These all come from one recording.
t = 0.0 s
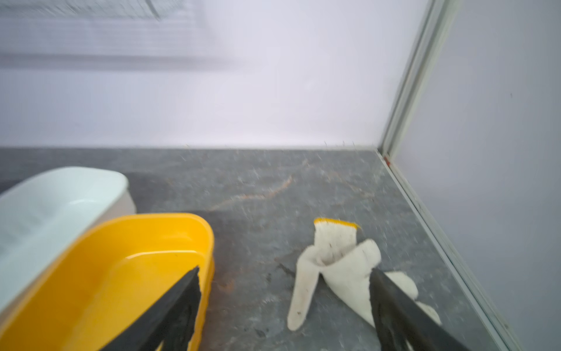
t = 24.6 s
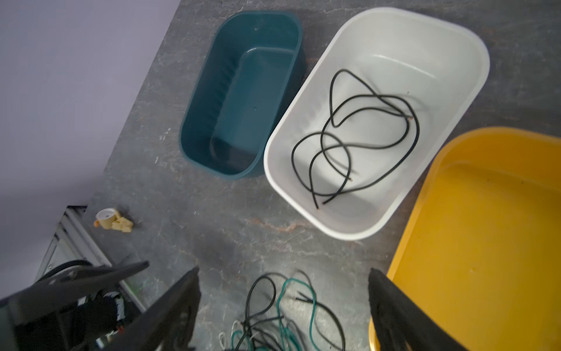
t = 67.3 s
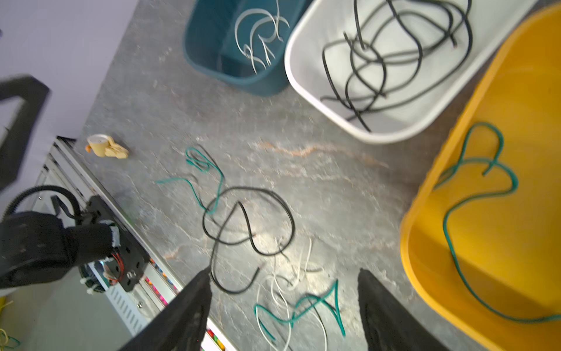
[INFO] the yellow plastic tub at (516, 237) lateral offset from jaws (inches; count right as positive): 8.7
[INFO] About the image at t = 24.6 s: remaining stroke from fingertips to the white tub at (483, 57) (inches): 5.9
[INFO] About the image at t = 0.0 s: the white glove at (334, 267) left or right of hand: right
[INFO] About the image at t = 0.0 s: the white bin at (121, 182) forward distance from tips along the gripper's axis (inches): 8.2
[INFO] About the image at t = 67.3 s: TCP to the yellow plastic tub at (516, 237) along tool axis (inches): 2.9
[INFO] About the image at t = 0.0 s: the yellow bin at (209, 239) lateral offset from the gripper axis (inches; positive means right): -3.3
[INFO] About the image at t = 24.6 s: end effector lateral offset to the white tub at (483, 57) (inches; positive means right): 7.7
